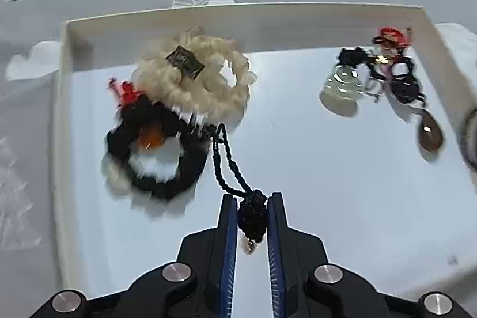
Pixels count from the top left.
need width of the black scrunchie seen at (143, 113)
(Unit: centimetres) 6 cm.
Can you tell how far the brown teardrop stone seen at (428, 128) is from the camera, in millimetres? 275 mm.
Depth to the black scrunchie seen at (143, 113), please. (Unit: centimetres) 22 cm.
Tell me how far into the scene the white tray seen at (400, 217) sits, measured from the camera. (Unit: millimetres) 243 mm.
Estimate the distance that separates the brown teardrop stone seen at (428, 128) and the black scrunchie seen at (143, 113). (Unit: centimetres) 23 cm.
